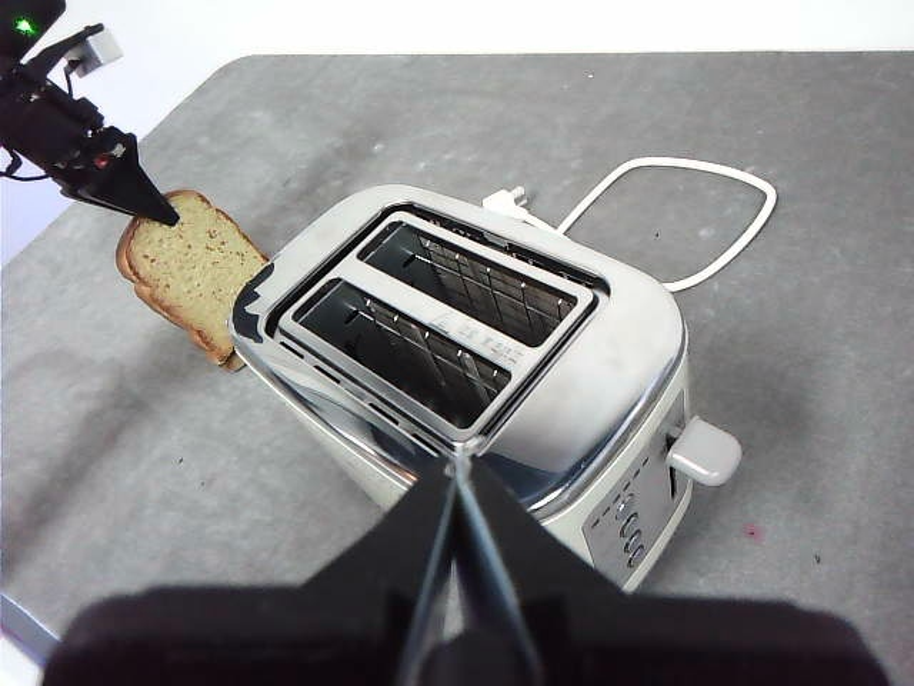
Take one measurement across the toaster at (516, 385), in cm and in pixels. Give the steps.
True span: about 28.8 cm
Opposite edges: (241, 291), (738, 461)
Span in pixels = sqrt((738 - 241)^2 + (461 - 291)^2) = 525 px
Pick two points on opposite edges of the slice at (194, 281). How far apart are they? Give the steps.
True span: about 9.9 cm
Opposite edges: (164, 317), (239, 231)
Span in pixels = sqrt((239 - 164)^2 + (317 - 231)^2) = 114 px
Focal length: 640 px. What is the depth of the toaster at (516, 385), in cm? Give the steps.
Distance = focal length * true span / span in pixels = 640 * 28.8 / 525 = 35.1 cm
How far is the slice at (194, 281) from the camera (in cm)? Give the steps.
Distance = focal length * true span / span in pixels = 640 * 9.9 / 114 = 55.6 cm
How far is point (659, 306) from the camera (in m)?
0.302
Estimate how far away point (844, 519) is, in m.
0.395
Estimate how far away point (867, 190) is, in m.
0.545
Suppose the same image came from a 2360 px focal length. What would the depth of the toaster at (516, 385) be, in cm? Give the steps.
Distance = focal length * true span / span in pixels = 2360 * 28.8 / 525 = 129.5 cm
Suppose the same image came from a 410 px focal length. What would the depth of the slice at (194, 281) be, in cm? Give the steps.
Distance = focal length * true span / span in pixels = 410 * 9.9 / 114 = 35.6 cm
